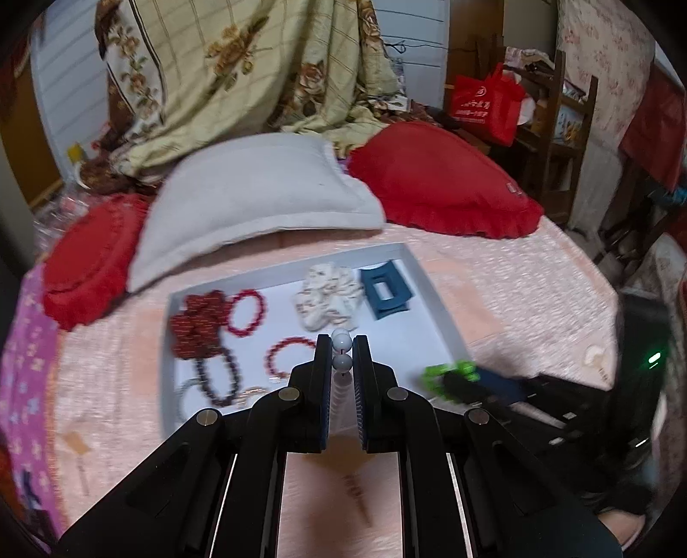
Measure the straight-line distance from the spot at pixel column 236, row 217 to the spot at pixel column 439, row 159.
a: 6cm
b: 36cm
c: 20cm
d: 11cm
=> b
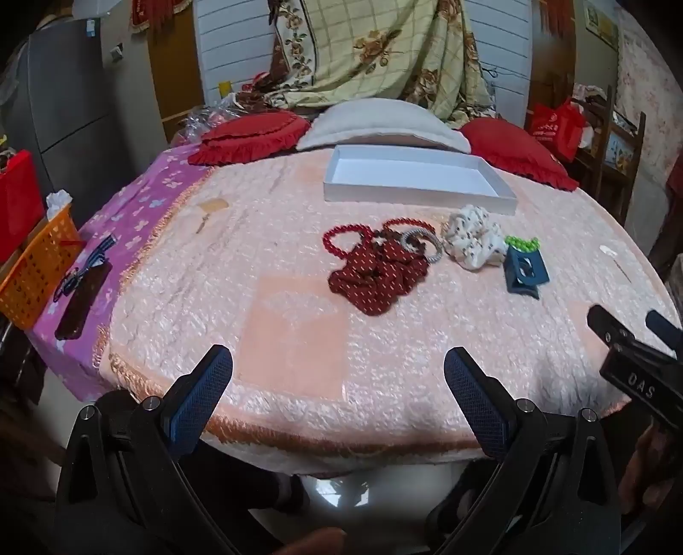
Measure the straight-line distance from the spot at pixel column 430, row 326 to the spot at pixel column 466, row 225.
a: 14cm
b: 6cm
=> a
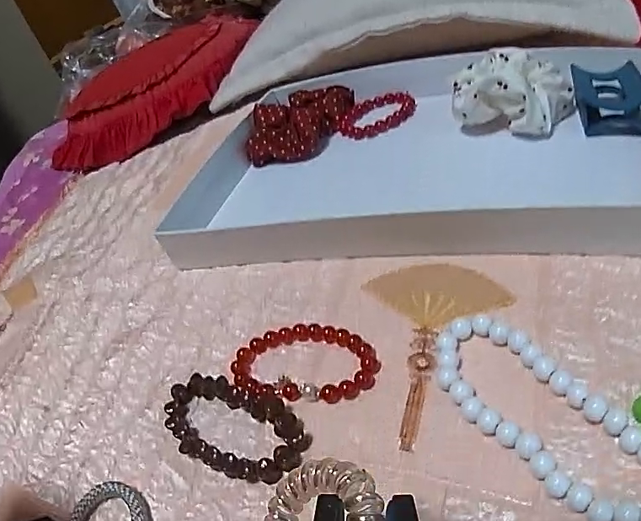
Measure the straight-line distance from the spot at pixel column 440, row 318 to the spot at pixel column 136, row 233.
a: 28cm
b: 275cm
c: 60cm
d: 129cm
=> a
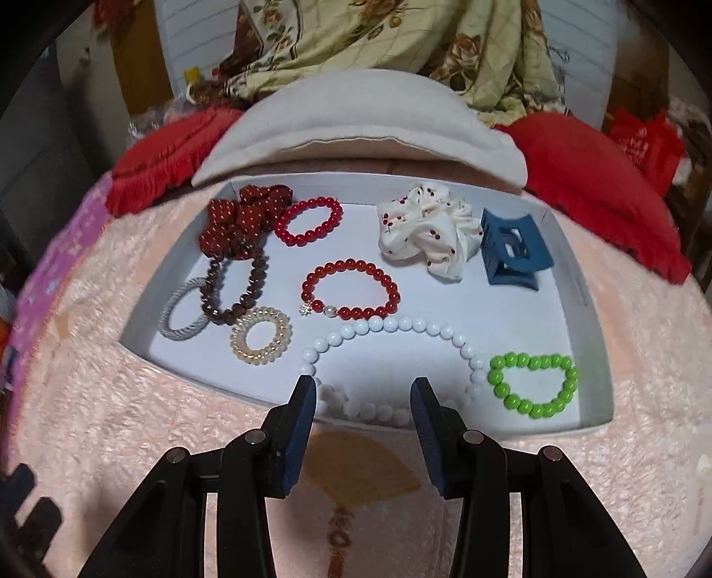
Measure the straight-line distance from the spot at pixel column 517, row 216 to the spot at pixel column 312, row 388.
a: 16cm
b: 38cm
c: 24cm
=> c
